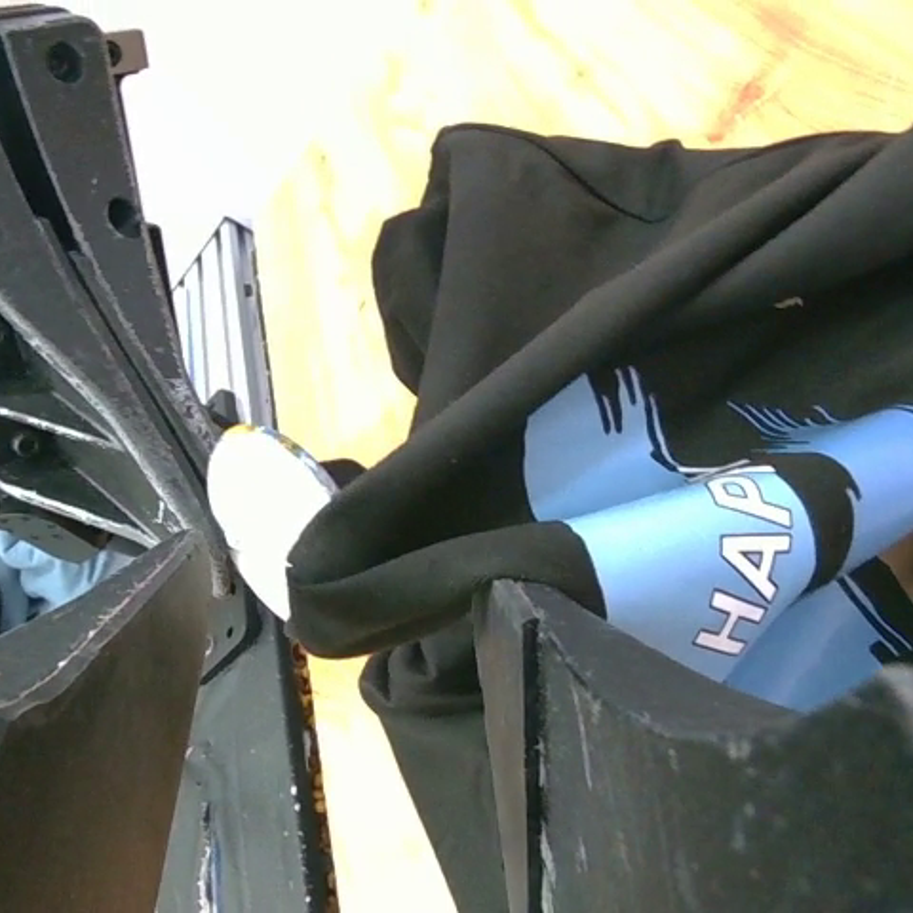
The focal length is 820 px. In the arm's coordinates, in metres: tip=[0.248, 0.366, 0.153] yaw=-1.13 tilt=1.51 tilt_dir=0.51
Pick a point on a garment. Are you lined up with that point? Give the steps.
Garment: pixel (832, 318)
Going straight down, the gripper lands at: (727, 703)
Error right in the picture ~ 0.077 m
Error up in the picture ~ 0.041 m
Picture right, in the arm's axes = (cos(yaw), sin(yaw)) = (cos(-1.13), sin(-1.13)) = (0.427, -0.904)
Picture up, in the arm's axes = (-sin(yaw), cos(yaw)) = (0.904, 0.427)
Move = error right * picture right + error up * picture up = 0.077 * (0.427, -0.904) + 0.041 * (0.904, 0.427) = (0.070, -0.052) m
Target = tip + move = (0.248, 0.366) + (0.070, -0.052) = (0.318, 0.314) m
Length of the move = sqrt(0.070**2 + (-0.052)**2) = 0.087 m
Lined up (within 0.02 m)? 0.087 >= 0.02, so no
